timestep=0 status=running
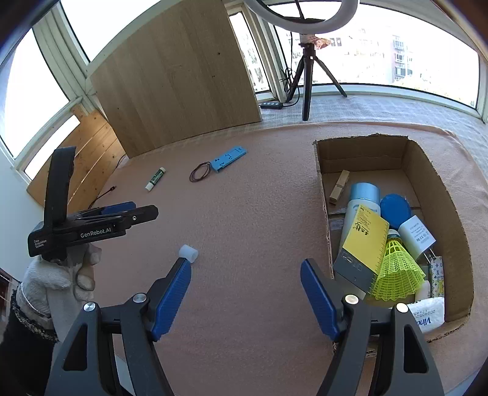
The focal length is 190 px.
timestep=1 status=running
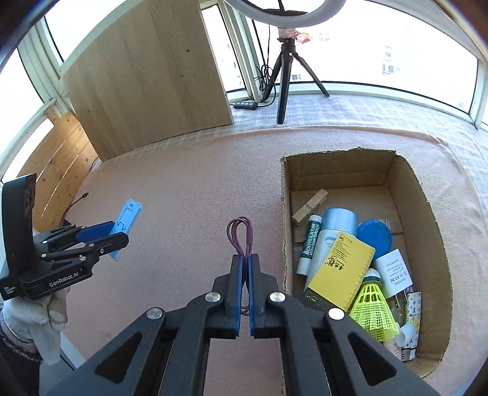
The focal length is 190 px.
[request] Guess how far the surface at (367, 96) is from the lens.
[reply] In camera coordinates, the surface at (367, 96) has a depth of 376 mm.
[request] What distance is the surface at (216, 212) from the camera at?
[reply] The surface at (216, 212) has a depth from the camera of 280 mm.
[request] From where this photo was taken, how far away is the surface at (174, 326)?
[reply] The photo places the surface at (174, 326) at a depth of 63 mm.
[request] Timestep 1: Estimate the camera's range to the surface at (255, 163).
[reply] The surface at (255, 163) has a depth from the camera of 316 mm.
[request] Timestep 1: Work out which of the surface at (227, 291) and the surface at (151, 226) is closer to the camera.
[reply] Of the surface at (151, 226) and the surface at (227, 291), the one nearer the lens is the surface at (227, 291).
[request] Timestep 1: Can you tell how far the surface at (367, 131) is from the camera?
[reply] The surface at (367, 131) lies at roughly 294 mm from the camera.
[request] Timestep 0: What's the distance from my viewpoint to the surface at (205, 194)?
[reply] From where the picture was taken, the surface at (205, 194) is about 344 mm away.
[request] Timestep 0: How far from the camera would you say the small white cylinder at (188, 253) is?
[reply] The camera sees the small white cylinder at (188, 253) at a depth of 266 mm.
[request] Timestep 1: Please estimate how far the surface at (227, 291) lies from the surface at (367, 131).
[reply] Taking depth into account, the surface at (227, 291) and the surface at (367, 131) are 384 mm apart.
